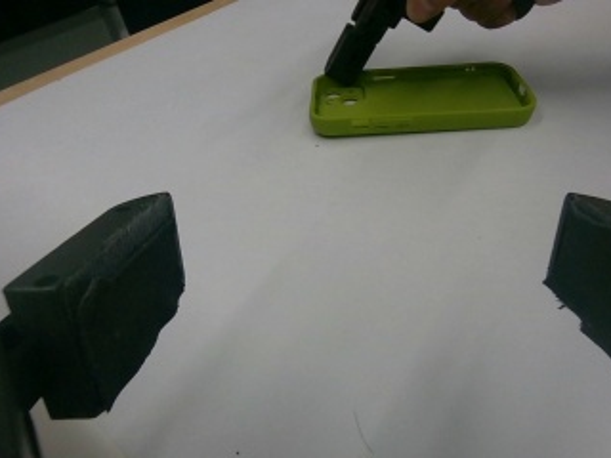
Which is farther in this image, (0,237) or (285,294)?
(0,237)

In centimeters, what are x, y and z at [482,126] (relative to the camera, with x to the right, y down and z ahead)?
(12.0, -6.9, 27.3)

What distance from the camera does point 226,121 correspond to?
323 millimetres

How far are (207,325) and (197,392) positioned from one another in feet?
0.101

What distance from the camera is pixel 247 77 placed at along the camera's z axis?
37.9 centimetres

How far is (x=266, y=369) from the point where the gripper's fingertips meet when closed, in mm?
92

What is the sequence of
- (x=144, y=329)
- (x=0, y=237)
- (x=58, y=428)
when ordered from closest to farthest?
(x=144, y=329) < (x=58, y=428) < (x=0, y=237)

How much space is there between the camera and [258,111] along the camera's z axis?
32.9 centimetres

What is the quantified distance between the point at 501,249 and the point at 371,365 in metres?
0.089

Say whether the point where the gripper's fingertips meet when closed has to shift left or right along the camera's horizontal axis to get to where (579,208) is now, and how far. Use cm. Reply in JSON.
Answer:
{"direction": "right", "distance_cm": 4.1}

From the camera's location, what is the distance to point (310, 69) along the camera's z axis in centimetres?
37.5

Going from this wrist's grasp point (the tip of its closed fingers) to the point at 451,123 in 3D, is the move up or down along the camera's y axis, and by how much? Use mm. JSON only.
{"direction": "up", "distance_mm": 67}

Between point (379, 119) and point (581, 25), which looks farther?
point (581, 25)

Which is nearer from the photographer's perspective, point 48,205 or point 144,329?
point 144,329

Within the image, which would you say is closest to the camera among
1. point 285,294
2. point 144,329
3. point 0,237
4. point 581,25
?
point 144,329

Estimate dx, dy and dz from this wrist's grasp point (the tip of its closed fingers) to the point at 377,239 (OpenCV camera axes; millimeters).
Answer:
(24, 10, 106)

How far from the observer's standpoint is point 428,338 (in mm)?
169

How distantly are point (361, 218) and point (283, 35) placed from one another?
0.302 meters

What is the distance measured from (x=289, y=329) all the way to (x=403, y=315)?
0.165ft

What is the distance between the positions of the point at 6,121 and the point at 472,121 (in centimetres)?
37.9

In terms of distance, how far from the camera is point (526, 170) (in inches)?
9.32

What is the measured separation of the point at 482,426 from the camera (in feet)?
0.463

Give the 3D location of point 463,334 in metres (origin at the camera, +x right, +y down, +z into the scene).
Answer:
(0.066, 0.044, 0.168)

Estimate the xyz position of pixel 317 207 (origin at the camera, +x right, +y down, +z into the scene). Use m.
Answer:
(0.008, -0.012, 0.238)

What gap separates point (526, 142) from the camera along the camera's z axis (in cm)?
25.7

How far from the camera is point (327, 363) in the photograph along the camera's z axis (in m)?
0.168

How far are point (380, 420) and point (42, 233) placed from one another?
0.219m
